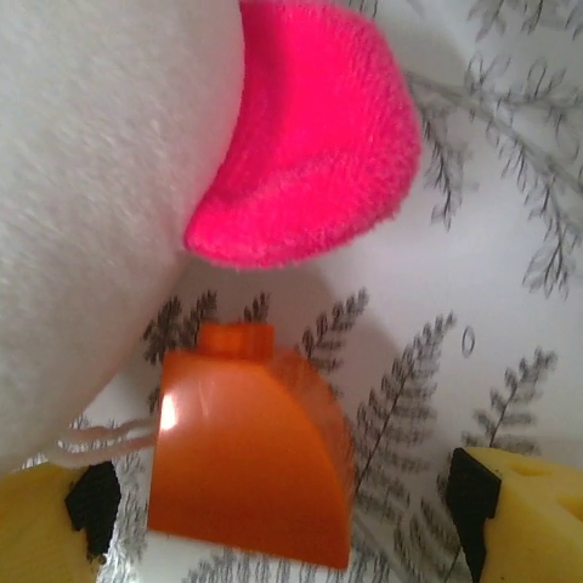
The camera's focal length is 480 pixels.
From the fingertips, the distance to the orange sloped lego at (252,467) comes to 0.9in.
